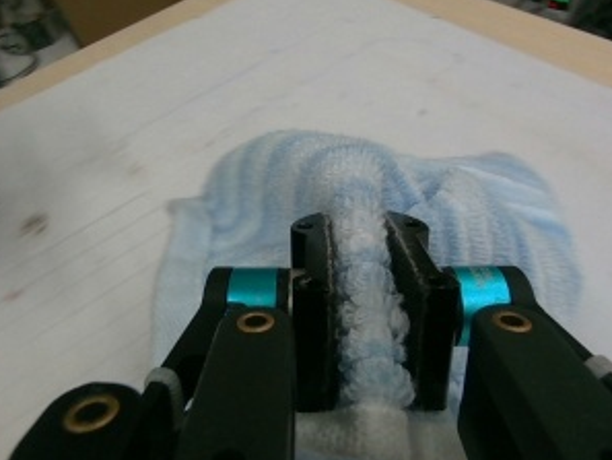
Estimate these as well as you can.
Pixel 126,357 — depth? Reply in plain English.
In this image, the depth of pixel 126,357 is roughly 21.6 cm.
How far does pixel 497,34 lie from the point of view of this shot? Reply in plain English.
Pixel 497,34 sits 33.1 cm from the camera.
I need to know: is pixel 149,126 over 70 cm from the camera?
No.
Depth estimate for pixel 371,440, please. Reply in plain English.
The camera sees pixel 371,440 at a depth of 8.1 cm.
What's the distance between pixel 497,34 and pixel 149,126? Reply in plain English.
Pixel 497,34 and pixel 149,126 sit about 26.9 cm from each other.
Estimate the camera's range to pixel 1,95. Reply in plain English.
Pixel 1,95 sits 42.5 cm from the camera.
